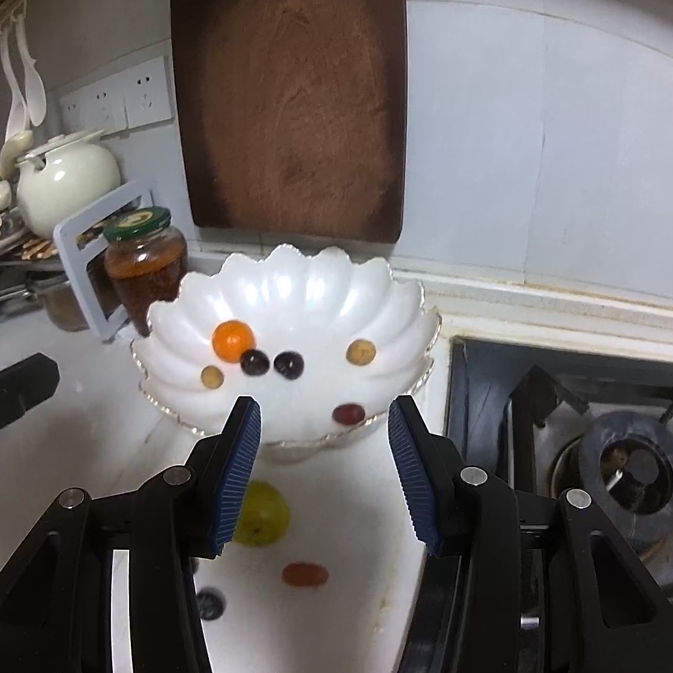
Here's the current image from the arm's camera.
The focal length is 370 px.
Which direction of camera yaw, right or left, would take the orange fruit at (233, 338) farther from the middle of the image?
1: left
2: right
2
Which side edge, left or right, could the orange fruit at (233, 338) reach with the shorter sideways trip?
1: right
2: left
2
